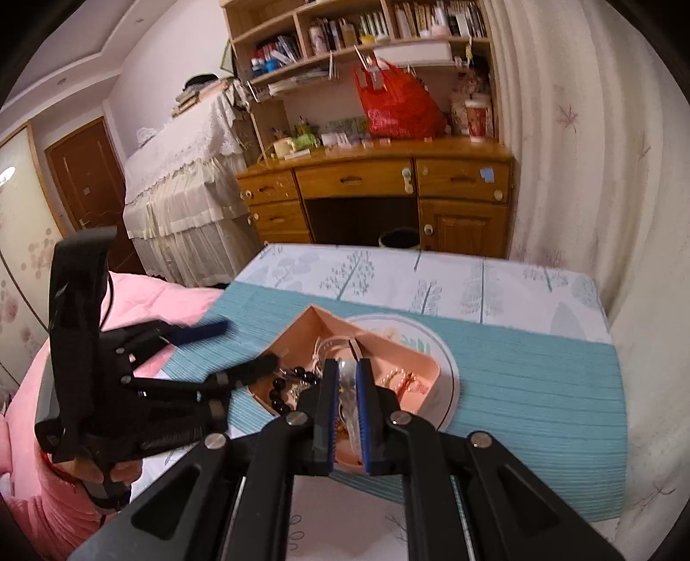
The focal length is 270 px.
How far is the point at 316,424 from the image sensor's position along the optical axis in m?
0.081

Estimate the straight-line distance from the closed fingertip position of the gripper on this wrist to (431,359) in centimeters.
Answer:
13.5

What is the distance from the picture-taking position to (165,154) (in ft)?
4.035

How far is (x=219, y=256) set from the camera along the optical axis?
1.394 meters

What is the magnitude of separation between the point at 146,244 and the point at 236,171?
1.162 metres

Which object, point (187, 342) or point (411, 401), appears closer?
point (187, 342)

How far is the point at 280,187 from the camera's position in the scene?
1.069m

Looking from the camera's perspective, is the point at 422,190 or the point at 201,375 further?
the point at 422,190

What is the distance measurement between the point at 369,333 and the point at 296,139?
1215 millimetres

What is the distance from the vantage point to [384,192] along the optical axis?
921 millimetres

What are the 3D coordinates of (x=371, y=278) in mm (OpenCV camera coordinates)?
(40, -30, 419)

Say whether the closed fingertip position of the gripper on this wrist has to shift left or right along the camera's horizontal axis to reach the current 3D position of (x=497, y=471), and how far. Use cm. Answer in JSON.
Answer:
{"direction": "right", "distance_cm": 4.0}

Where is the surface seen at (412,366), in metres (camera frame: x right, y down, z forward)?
(0.070, 0.073, 0.267)

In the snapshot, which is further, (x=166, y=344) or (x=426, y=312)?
(x=426, y=312)

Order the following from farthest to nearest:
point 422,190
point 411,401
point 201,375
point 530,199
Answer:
1. point 422,190
2. point 530,199
3. point 201,375
4. point 411,401

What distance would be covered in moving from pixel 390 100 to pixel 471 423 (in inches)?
39.91

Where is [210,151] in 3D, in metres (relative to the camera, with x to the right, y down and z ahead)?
(-0.700, -0.752, 1.078)

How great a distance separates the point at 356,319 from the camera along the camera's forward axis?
357 millimetres

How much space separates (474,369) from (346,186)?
2.871 ft

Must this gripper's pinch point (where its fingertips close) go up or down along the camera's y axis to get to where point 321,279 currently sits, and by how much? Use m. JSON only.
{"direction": "up", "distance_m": 0.066}

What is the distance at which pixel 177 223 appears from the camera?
1.324m

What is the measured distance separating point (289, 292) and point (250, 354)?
13.1cm

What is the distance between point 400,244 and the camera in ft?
4.169

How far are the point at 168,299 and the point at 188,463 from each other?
2.955 feet

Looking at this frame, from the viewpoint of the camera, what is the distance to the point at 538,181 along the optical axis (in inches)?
17.32

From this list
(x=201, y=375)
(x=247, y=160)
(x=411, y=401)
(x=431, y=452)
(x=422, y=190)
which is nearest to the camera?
(x=431, y=452)

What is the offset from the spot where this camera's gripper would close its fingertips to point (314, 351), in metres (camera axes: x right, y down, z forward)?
(-0.038, 0.027, 0.173)
